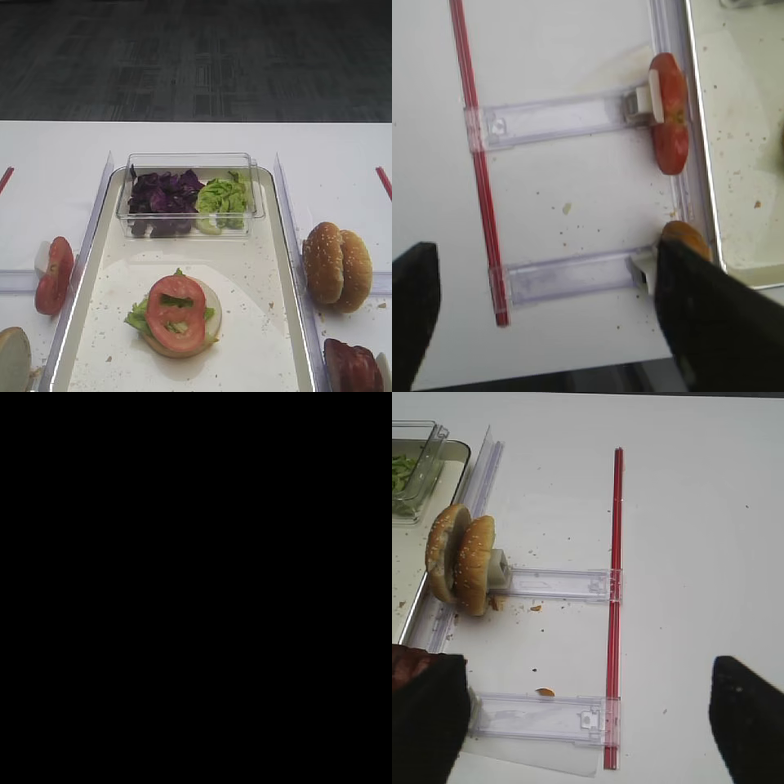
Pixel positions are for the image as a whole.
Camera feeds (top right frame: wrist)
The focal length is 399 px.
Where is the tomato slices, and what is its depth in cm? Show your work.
Location: (669, 114)
Edges: (666, 52), (671, 174)
Apparent size = sqrt((671 - 666)^2 + (174 - 52)^2) = 122 px
True size: about 9.0 cm
Depth = focal length * true size / apparent size = 399 * 9.0 / 122 = 29.4 cm
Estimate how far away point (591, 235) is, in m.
0.347
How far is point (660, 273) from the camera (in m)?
0.115
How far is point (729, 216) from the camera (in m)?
0.344
